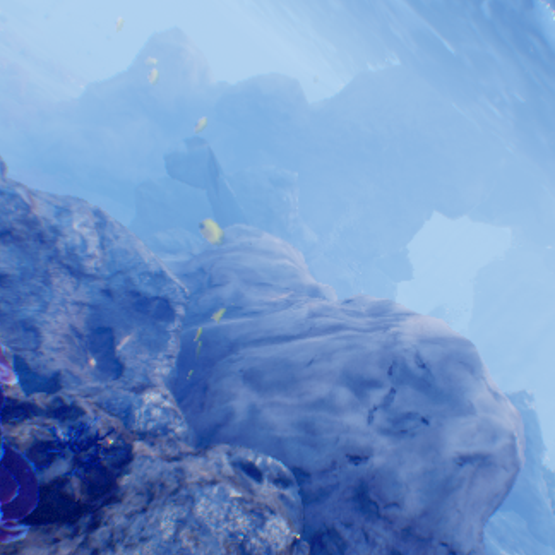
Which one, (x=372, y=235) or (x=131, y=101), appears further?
(x=372, y=235)

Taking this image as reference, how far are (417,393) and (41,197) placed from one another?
6206 millimetres

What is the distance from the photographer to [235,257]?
12243 millimetres

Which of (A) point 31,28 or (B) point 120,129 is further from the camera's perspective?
(A) point 31,28

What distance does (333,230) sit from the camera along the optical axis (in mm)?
30179

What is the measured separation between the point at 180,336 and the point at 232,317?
37.2 inches

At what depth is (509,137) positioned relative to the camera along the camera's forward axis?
83.8 feet

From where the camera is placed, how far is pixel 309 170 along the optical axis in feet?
95.9

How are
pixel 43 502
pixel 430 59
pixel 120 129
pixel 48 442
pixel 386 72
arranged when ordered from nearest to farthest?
pixel 43 502
pixel 48 442
pixel 430 59
pixel 120 129
pixel 386 72

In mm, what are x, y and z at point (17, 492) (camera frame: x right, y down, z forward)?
(-1888, 1616, 4324)

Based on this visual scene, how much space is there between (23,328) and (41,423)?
8.23ft

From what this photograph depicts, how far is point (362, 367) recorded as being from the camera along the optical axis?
7.48 meters

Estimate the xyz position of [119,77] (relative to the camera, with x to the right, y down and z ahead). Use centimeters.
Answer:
(-761, -986, 2961)

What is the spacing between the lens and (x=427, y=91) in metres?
28.4

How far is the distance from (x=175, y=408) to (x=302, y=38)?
146 ft

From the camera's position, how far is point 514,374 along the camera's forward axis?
36270mm

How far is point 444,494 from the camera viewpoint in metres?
5.91

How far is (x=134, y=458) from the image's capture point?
5268 millimetres

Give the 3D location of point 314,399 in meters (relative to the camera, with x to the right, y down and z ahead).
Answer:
(0.52, 1.62, 7.11)

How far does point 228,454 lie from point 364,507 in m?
1.69

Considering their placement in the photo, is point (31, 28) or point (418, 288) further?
point (418, 288)

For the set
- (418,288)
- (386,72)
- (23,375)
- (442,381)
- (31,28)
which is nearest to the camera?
(23,375)

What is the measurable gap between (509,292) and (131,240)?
34.1 metres
